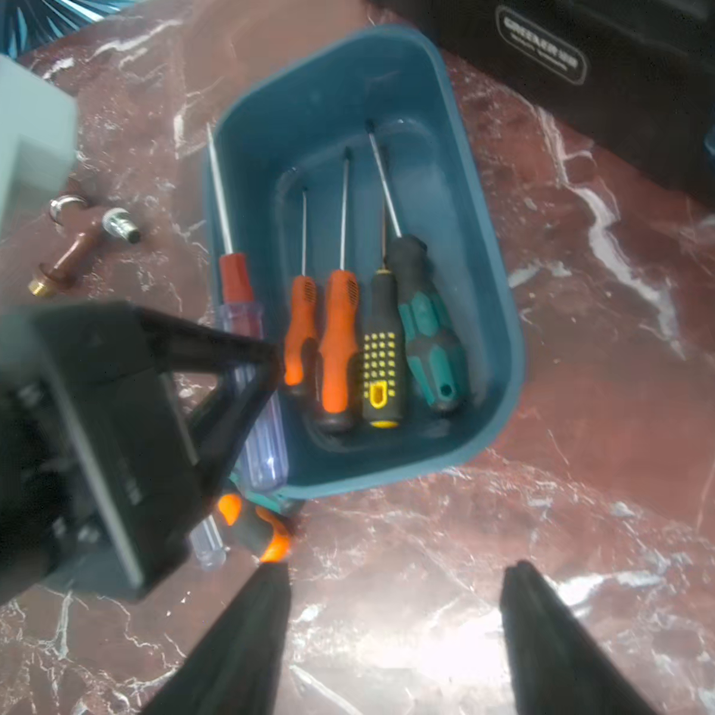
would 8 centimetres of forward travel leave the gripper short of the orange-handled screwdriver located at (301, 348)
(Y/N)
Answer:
Y
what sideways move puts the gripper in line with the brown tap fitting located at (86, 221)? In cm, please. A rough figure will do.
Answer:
28 centimetres to the left.
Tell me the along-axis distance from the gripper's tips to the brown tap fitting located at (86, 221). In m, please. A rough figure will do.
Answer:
Roughly 0.31 metres.
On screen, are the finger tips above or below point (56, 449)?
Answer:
In the picture, the finger tips are below point (56, 449).
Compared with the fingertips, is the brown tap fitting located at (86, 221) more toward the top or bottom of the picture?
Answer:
The brown tap fitting located at (86, 221) is closer to the top edge than the fingertips.
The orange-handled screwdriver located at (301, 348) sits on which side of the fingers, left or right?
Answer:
Left, that's it.
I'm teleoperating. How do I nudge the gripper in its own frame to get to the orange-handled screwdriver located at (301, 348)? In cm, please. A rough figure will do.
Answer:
Shift 6 centimetres to the left, 3 centimetres down and 18 centimetres forward.
